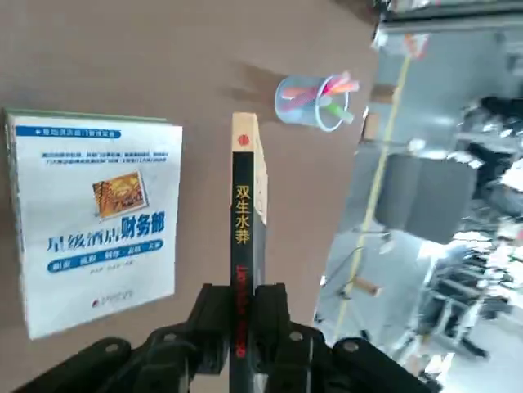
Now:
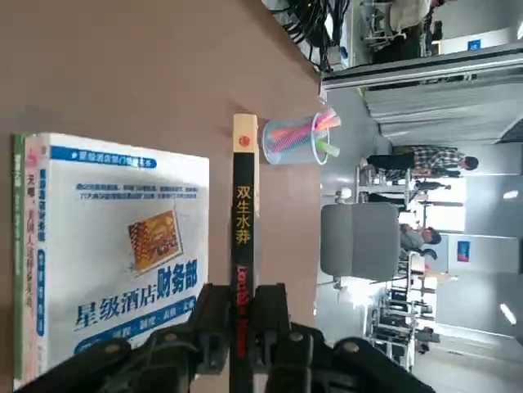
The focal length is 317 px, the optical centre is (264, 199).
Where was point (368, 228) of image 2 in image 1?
[435, 186]
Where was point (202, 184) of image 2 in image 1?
[172, 149]
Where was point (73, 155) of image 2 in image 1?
[37, 131]
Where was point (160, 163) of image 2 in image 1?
[125, 133]
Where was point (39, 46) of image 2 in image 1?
[19, 32]
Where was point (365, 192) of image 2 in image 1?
[466, 141]
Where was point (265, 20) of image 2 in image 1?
out of view
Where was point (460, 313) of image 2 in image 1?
out of view
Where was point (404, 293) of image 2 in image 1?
[487, 256]
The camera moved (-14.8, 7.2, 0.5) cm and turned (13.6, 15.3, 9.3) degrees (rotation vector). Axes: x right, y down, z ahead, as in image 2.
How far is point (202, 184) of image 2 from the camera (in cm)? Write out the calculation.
In image 1: (172, 149)
Lens distortion: small
Without the rotation = (172, 149) rotated by (-13.6, -15.3, -9.3) degrees = (69, 248)
Parallax in x = 69 - 202 = -133 px
Pixels from centre = 69 - 264 = -195 px
Depth = (focal length * move right - pixels from centre * move ahead) / parallax = (317 * (-14.8) - (-195) * 0.5) / (-133) = (-4691.6 - (-97.5)) / (-133) = -4594.1 / (-133) = 34.5 cm
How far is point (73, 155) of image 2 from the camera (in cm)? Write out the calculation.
In image 1: (37, 131)
Lens distortion: small
Without the rotation = (37, 131) rotated by (-13.6, -15.3, -9.3) degrees = (-127, 255)
Parallax in x = -127 - 73 = -200 px
Pixels from centre = -127 - 264 = -391 px
Depth = (focal length * move right - pixels from centre * move ahead) / parallax = (317 * (-14.8) - (-391) * 0.5) / (-200) = (-4691.6 - (-195.5)) / (-200) = -4496.1 / (-200) = 22.5 cm
